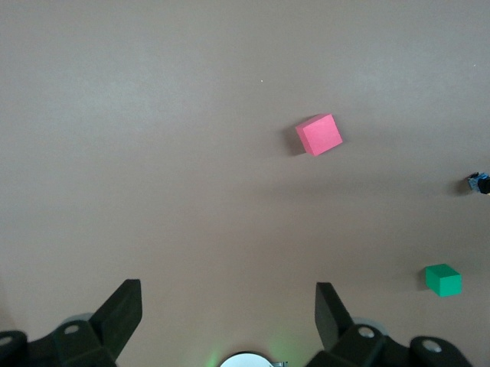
To fit around the pink cube, the fingers should spread 6.7 cm.
